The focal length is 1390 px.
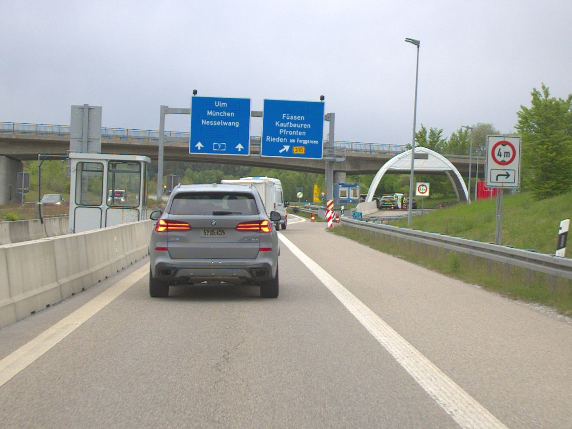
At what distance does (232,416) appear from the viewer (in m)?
9.77

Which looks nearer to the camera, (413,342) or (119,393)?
(119,393)

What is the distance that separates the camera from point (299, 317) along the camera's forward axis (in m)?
17.9

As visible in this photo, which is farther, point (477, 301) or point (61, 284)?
point (477, 301)

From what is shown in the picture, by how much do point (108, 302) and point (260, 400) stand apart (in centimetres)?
975

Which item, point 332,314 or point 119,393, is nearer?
point 119,393

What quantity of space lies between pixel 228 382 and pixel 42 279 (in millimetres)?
7199

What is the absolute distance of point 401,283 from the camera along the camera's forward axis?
25.4 meters

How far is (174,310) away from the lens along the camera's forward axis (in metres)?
18.7

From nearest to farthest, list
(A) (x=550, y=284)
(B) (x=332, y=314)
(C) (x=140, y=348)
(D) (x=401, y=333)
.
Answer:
1. (C) (x=140, y=348)
2. (D) (x=401, y=333)
3. (B) (x=332, y=314)
4. (A) (x=550, y=284)

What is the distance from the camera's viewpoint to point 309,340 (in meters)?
15.1

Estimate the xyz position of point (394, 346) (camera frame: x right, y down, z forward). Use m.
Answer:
(1.14, 1.38, 14.57)

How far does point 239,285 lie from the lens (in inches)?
820

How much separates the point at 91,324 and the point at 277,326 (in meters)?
2.22

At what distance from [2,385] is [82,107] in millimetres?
53559

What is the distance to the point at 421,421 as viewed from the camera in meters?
9.68

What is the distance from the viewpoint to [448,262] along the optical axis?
104ft

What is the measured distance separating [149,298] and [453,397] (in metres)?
10.5

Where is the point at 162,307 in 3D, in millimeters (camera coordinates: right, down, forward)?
(-1710, 1287, 19284)

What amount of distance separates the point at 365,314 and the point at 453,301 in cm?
274

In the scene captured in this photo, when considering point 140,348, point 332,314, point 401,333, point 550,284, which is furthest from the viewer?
point 550,284

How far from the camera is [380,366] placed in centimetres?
1281

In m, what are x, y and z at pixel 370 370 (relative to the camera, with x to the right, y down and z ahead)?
(0.76, 1.40, 12.57)
